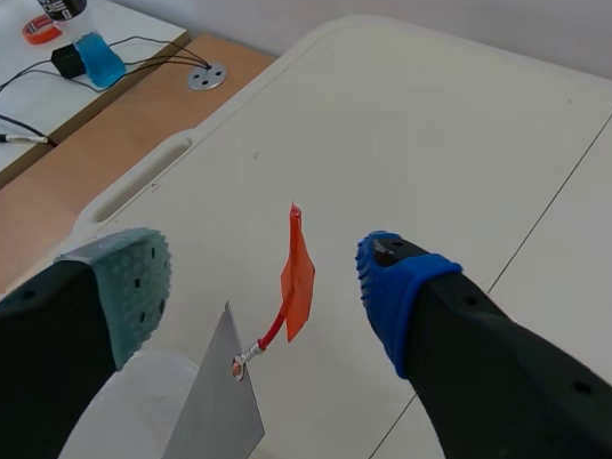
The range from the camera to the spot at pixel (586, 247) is 26.5cm.
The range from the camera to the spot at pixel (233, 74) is 80.6cm.
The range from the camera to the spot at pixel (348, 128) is 35.9cm.
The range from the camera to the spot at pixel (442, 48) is 39.6cm.
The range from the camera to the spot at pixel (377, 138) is 34.8cm.
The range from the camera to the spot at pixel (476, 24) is 52.2cm.
